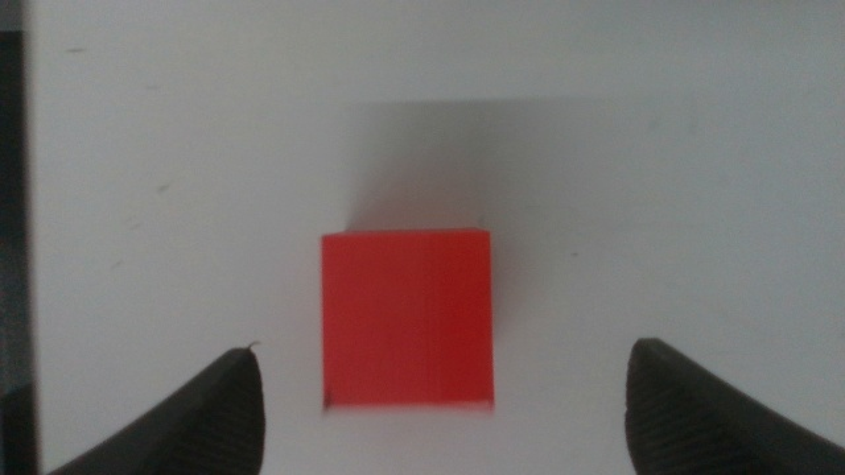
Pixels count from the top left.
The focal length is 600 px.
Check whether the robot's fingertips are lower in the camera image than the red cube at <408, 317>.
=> Yes
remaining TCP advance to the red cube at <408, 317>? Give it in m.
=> Roughly 0.058 metres
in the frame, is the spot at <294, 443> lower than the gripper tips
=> Yes
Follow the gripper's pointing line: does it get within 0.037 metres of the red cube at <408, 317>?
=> Yes
